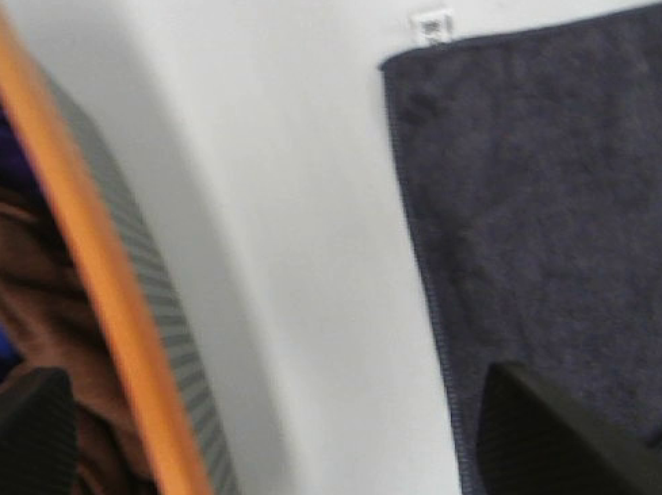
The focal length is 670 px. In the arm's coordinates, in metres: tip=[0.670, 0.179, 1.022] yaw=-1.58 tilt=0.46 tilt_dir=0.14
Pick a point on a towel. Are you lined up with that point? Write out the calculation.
Towel: at (563, 214)
Spot straight below the gripper: (301, 332)
Gap right in the picture ≈ 0.161 m
Gap up in the picture ≈ 0.075 m
Picture right, in the arm's axes = (cos(yaw), sin(yaw)) = (cos(-1.58), sin(-1.58)) = (-0.009, -1.000)
Picture up, in the arm's axes = (-sin(yaw), cos(yaw)) = (1.000, -0.009)
Move = gap right · picture right + gap up · picture up = 0.161 · (-0.009, -1.000) + 0.075 · (1.000, -0.009) = (0.074, -0.162) m
New position = tip + move = (0.670, 0.179) + (0.074, -0.162) = (0.744, 0.017) m
Length of the move = √(0.074² + (-0.162)²) = 0.178 m
Lined up (within 0.02 m)? 0.178 ≥ 0.02, so no
